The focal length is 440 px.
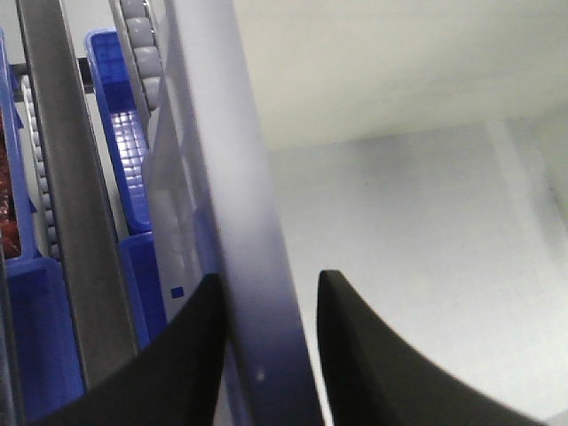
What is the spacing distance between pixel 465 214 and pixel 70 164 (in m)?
0.323

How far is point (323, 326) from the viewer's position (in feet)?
0.359

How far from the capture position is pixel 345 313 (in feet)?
0.307

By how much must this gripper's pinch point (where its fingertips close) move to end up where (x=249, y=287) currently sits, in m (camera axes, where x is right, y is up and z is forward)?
(-0.005, 0.008, -0.020)

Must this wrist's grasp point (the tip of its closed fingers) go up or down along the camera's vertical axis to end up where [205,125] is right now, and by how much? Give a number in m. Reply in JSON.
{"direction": "up", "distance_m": 0.047}

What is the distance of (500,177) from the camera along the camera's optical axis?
0.390 meters

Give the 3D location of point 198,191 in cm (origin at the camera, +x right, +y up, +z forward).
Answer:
(-2.0, 0.0, 11.7)

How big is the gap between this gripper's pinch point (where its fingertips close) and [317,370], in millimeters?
169

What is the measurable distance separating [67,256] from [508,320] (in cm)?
34.4

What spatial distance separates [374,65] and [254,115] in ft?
0.549

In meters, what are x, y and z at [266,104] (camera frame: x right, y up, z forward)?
(-0.003, 0.054, 0.268)

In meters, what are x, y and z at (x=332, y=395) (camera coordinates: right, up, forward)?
(0.014, -0.047, 0.102)

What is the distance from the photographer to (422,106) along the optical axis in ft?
1.077

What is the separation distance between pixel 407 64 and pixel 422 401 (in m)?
0.235

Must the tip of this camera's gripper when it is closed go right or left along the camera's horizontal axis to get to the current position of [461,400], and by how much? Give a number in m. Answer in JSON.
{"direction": "right", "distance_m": 0.027}

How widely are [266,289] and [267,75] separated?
0.157 meters

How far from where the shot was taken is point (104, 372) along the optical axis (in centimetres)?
27.0

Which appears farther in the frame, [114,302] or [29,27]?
[29,27]

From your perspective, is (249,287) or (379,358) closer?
(379,358)

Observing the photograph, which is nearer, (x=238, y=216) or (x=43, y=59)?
(x=238, y=216)

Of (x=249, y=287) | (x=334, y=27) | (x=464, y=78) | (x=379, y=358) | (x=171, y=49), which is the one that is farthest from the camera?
(x=464, y=78)

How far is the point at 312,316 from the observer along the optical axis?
29.3 centimetres

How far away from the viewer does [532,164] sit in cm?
40.3

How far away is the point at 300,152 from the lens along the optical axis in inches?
13.56

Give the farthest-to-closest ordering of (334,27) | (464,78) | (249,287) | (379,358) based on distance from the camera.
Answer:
(464,78) > (334,27) > (249,287) > (379,358)

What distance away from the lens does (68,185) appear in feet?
1.103

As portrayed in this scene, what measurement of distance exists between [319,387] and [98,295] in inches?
6.75
